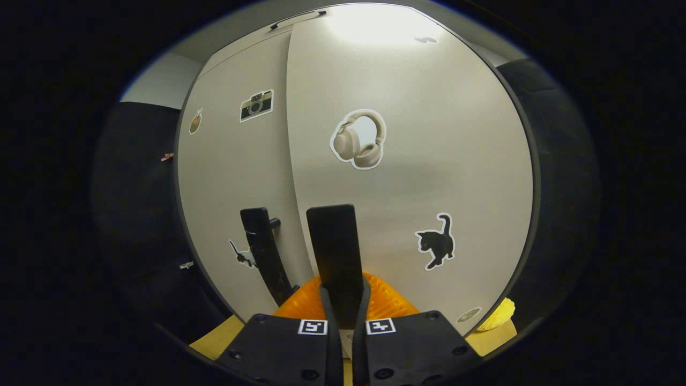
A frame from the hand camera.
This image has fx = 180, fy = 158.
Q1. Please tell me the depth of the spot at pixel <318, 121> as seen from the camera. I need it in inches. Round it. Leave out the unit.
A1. 5

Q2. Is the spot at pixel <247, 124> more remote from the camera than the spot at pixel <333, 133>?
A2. Yes.

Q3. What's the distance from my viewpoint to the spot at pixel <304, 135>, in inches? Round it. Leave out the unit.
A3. 5

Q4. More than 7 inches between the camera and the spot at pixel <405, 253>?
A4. No.

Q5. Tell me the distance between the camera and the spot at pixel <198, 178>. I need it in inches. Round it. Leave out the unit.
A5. 7

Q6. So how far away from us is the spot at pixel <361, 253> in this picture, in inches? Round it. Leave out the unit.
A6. 6

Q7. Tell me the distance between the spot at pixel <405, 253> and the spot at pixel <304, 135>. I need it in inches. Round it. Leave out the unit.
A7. 6

